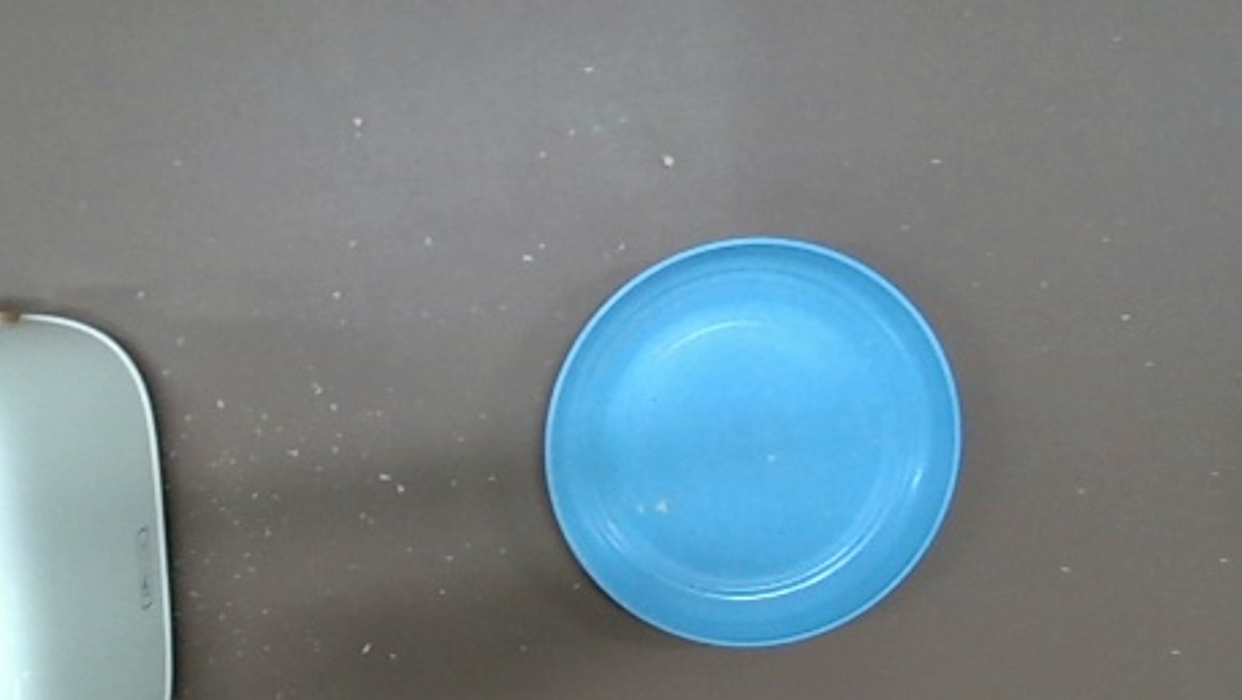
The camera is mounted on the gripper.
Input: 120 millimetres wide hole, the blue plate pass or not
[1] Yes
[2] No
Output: 2
